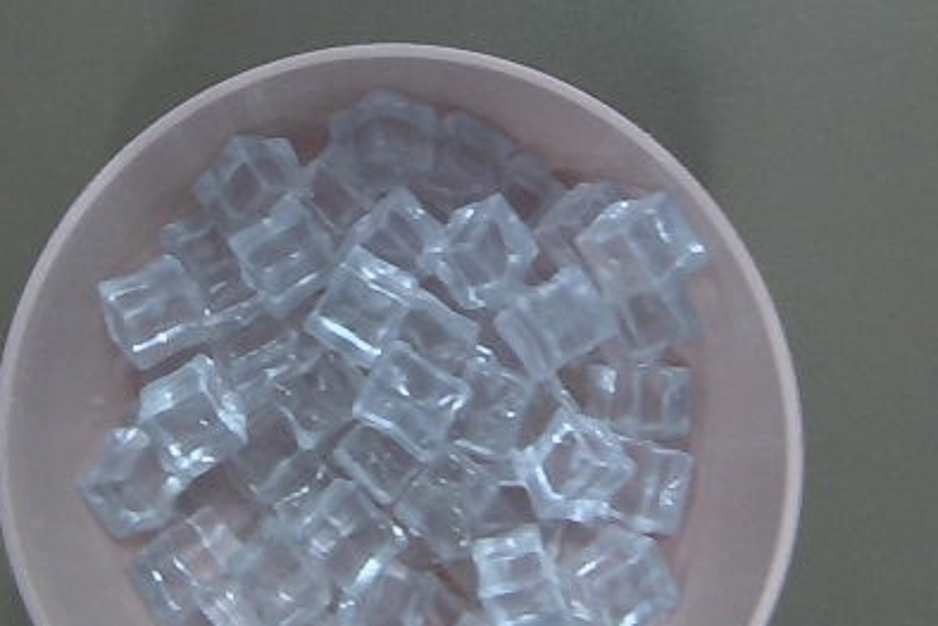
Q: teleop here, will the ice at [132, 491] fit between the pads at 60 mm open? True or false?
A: True.
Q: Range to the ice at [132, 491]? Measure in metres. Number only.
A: 0.310
